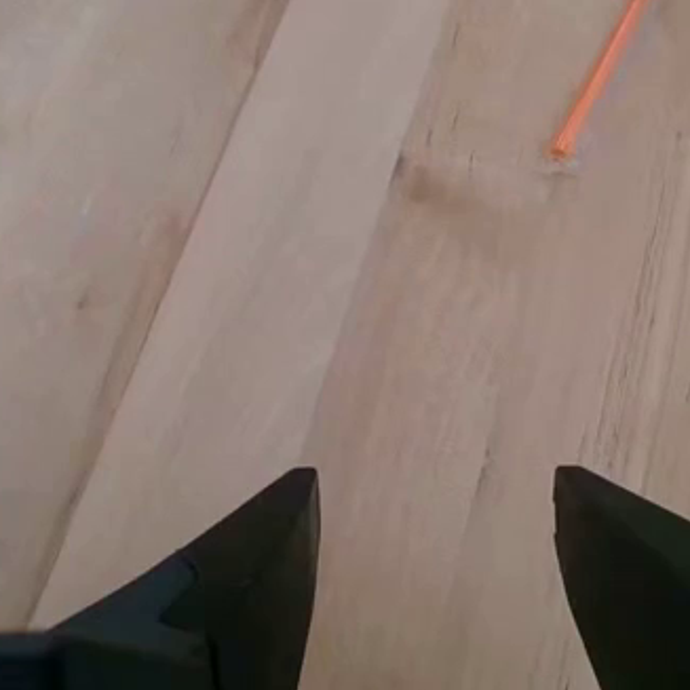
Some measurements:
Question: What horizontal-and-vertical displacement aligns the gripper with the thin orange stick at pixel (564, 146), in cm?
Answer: 4.7 right; 5.2 up

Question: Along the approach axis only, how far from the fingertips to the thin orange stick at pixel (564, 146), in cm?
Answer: 12.8

